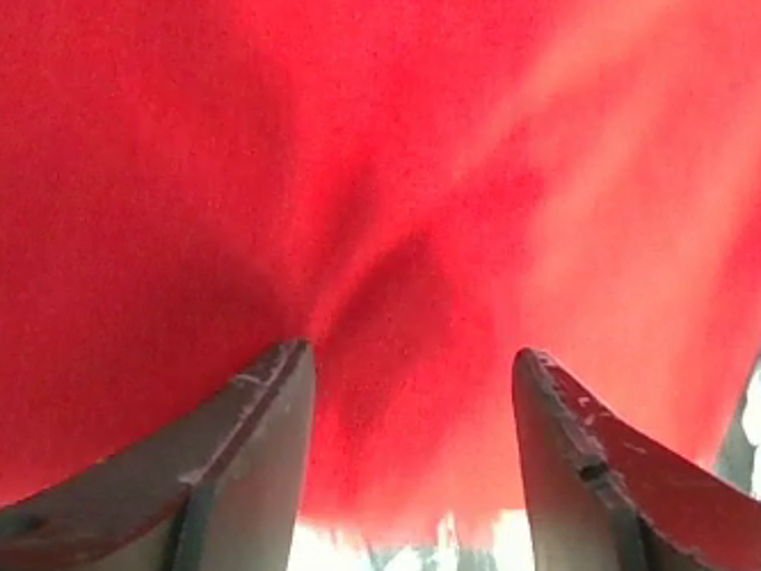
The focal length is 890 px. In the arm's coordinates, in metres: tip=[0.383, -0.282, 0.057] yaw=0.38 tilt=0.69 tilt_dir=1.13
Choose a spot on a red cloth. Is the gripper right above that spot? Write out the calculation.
Red cloth: at (145, 39)
Where the gripper would land: (369, 333)
Gap right in the picture ~ -0.032 m
Gap up in the picture ~ 0.054 m
Picture right, in the arm's axes = (cos(yaw), sin(yaw)) = (cos(0.38), sin(0.38)) = (0.929, 0.371)
Picture up, in the arm's axes = (-sin(yaw), cos(yaw)) = (-0.371, 0.929)
Move = gap right * picture right + gap up * picture up = -0.032 * (0.929, 0.371) + 0.054 * (-0.371, 0.929) = (-0.050, 0.038) m
Target = tip + move = (0.383, -0.282) + (-0.050, 0.038) = (0.333, -0.244) m
Distance to move = sqrt((-0.050)**2 + 0.038**2) = 0.063 m
Lined up (within 0.02 m)? 0.063 >= 0.02, so no
